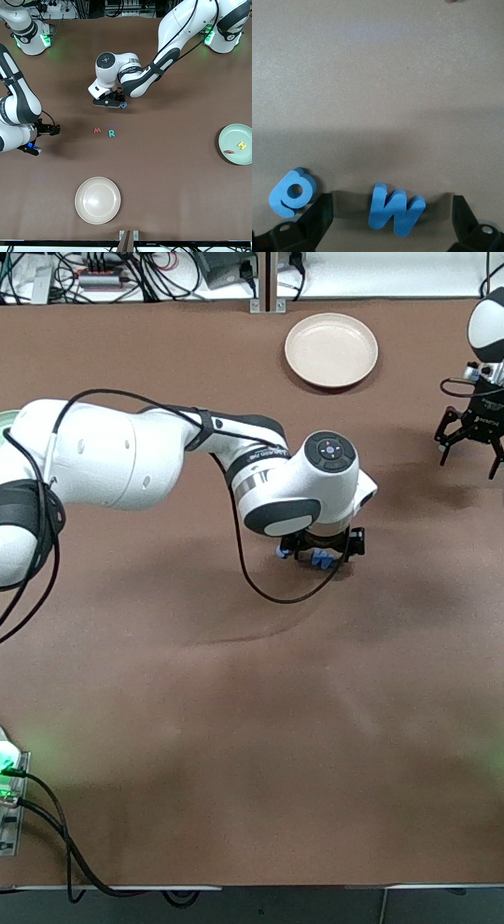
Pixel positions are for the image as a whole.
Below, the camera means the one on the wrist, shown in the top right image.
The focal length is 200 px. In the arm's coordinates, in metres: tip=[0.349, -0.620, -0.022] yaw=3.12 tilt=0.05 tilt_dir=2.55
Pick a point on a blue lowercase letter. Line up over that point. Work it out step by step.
Blue lowercase letter: at (292, 191)
Going straight down, the gripper lands at: (393, 205)
Gap right in the image ≈ -0.069 m
Gap up in the image ≈ 0.022 m
Image right, in the arm's axes = (cos(yaw), sin(yaw)) = (cos(3.12), sin(3.12)) = (-1.000, 0.022)
Image up, in the arm's axes = (-sin(yaw), cos(yaw)) = (-0.022, -1.000)
Move = gap right * image right + gap up * image up = -0.069 * (-1.000, 0.022) + 0.022 * (-0.022, -1.000) = (0.069, -0.024) m
Goal = tip + move = (0.349, -0.620) + (0.069, -0.024) = (0.418, -0.644) m
Distance to move = sqrt(0.069^2 + (-0.024)^2) = 0.073 m
Lined up before moving (within 0.02 m)? 0.073 >= 0.02, so no
